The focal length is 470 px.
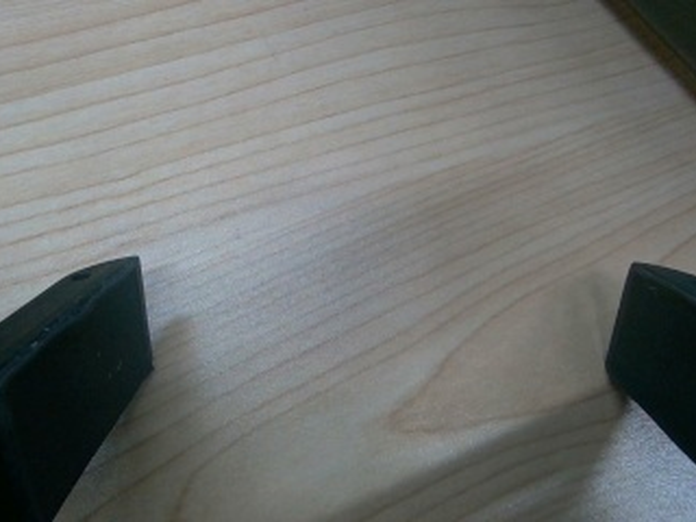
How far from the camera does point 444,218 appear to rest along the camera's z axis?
0.369 feet

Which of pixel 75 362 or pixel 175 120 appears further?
pixel 175 120

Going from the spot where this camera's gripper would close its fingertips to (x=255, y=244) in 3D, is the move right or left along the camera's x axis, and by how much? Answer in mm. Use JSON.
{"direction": "left", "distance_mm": 28}

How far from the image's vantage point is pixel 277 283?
105 mm

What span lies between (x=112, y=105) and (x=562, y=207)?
0.388 feet

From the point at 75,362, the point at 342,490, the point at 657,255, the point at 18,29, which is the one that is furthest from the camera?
the point at 18,29

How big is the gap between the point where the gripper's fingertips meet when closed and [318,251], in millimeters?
17

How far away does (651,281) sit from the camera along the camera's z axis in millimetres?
78

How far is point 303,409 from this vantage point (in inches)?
3.71

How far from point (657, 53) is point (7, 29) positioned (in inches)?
7.43

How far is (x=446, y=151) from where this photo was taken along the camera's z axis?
12.0 cm

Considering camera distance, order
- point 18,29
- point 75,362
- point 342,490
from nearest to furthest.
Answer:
1. point 75,362
2. point 342,490
3. point 18,29

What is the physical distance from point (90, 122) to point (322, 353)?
8.6 centimetres

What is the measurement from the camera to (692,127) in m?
0.125

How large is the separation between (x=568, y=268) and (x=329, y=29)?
0.305ft

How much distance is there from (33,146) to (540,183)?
128 millimetres

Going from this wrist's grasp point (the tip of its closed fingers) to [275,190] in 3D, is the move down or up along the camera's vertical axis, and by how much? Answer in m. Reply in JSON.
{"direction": "up", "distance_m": 0.025}

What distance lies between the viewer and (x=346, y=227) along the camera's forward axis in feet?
0.364

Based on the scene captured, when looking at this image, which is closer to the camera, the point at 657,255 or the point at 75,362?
the point at 75,362

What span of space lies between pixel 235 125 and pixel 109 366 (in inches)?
2.83

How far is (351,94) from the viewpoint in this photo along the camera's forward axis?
0.127m

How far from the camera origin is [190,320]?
101 millimetres

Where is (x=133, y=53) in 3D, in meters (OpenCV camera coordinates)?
(-0.061, -0.059, 0.131)

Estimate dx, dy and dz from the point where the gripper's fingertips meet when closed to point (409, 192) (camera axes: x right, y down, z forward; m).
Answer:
(0.008, -0.024, 0.001)

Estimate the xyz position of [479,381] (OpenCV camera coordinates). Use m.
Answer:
(0.027, 0.025, 0.097)

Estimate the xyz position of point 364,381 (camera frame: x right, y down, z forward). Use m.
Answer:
(0.003, 0.025, 0.097)

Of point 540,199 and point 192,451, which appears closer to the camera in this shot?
point 192,451
